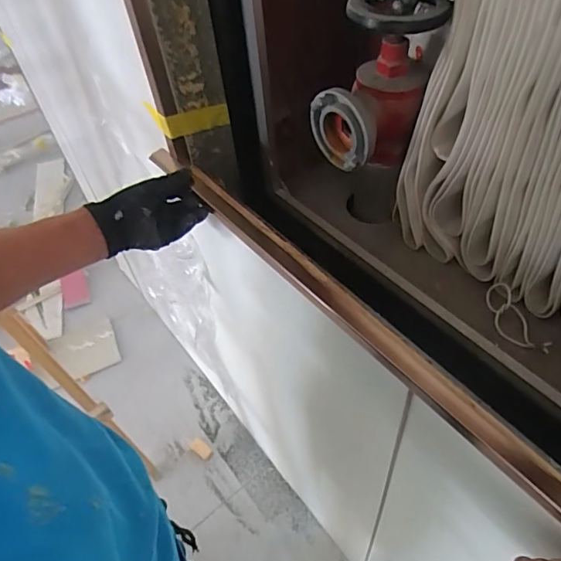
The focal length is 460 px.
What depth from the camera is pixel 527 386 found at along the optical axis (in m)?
0.498

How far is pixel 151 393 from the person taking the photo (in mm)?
1571

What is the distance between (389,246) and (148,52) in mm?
419

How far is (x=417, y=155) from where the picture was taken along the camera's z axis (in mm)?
604

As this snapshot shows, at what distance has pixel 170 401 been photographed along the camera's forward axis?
154.9 cm

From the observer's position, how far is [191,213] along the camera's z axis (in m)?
0.611

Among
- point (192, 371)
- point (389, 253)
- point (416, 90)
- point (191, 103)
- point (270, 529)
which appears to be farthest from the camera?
point (192, 371)

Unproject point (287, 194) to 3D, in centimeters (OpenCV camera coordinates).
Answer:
(1.2, -14.2, 75.8)

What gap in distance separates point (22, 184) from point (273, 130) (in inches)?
81.83

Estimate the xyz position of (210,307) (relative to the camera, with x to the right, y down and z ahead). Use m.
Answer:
(-0.139, 0.053, 0.943)

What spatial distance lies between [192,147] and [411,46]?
0.328 m

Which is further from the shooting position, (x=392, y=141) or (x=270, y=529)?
(x=270, y=529)

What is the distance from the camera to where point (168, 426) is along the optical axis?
4.866 ft

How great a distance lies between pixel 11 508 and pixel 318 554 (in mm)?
1161

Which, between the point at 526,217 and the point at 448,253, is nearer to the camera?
the point at 526,217

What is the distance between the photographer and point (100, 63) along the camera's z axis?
68.6cm

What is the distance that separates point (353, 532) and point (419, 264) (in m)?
0.724

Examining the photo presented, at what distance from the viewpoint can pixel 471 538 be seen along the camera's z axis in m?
0.519

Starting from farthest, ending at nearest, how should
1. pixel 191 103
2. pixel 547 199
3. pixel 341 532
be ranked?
pixel 341 532 → pixel 191 103 → pixel 547 199

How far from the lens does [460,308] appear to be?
2.016 ft

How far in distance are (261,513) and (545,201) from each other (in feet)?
3.728

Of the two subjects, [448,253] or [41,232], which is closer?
[41,232]

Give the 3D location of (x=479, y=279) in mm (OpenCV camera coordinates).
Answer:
(273, -2, 613)
